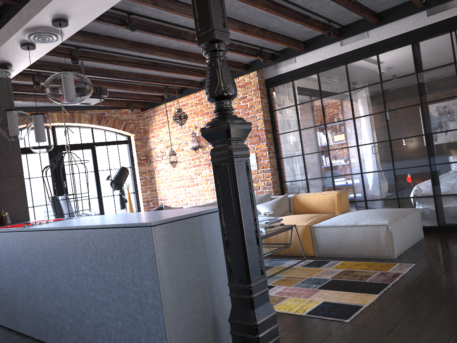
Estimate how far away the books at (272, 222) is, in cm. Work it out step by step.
Edge pixels: (259, 223), (282, 219)
True span ≈ 24.7 cm
Span in the image = √((282 - 259)² + (223 - 219)²) = 23 px
Focal length ≈ 400 px
Depth = focal length · true span / span in the image = 400 · 24.7 / 23 = 429.6 cm
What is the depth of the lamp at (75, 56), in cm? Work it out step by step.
Edge pixels: (73, 49), (75, 64)
True span ≈ 17.3 cm
Span in the image = √((75 - 73)² + (64 - 49)²) = 15 px
Depth = focal length · true span / span in the image = 400 · 17.3 / 15 = 461.3 cm
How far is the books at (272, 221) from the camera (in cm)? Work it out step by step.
Edge pixels: (259, 223), (283, 219)
True span ≈ 25.4 cm
Span in the image = √((283 - 259)² + (223 - 219)²) = 24 px
Depth = focal length · true span / span in the image = 400 · 25.4 / 24 = 423.3 cm
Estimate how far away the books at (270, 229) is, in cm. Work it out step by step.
Edge pixels: (260, 230), (284, 227)
True span ≈ 25.2 cm
Span in the image = √((284 - 260)² + (230 - 227)²) = 24 px
Depth = focal length · true span / span in the image = 400 · 25.2 / 24 = 420.0 cm
